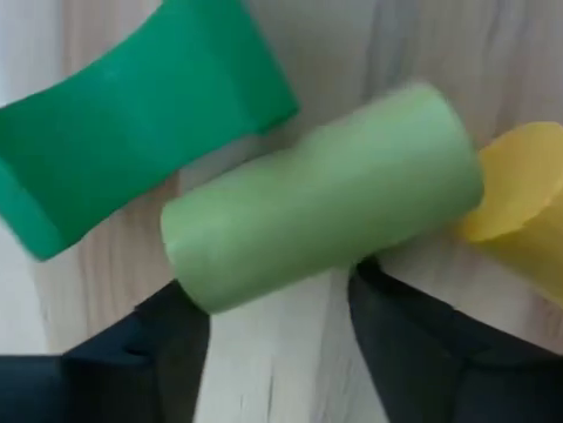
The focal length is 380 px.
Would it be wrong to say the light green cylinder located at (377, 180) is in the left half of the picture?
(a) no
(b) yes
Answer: (b)
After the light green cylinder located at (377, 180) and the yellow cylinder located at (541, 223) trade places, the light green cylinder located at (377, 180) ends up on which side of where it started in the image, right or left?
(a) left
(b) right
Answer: (b)
